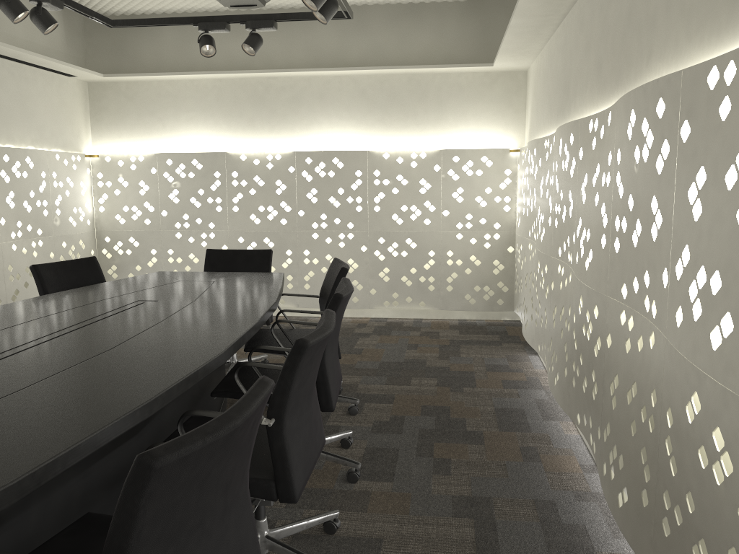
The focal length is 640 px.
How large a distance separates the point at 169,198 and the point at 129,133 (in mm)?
688

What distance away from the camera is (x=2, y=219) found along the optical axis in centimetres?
447

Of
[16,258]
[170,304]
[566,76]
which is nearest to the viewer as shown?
[170,304]

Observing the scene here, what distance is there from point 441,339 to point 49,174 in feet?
10.6

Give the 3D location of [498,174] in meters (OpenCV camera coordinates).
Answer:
(1.02, -0.81, 5.07)

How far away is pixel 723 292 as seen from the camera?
4.12ft

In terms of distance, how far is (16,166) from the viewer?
4618 mm

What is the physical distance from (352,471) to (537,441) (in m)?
0.90

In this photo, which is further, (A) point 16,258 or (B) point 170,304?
(A) point 16,258

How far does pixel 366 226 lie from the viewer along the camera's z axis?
526cm

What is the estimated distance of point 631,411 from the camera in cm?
191

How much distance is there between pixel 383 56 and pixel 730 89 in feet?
13.7

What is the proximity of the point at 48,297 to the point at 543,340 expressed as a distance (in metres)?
2.61

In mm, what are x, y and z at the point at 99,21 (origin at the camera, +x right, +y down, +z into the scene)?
(-1541, -1462, 3658)

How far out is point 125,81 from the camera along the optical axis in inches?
215

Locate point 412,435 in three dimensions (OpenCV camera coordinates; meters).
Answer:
(0.20, 0.73, 2.93)

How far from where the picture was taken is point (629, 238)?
1964 millimetres

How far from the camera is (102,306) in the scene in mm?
2601

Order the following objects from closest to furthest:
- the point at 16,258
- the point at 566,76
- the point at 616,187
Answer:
the point at 616,187 < the point at 566,76 < the point at 16,258

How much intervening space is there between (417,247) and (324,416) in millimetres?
2330

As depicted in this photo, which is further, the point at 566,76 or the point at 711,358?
the point at 566,76

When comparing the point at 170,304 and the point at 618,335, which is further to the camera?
the point at 170,304

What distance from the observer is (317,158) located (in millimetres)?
5210
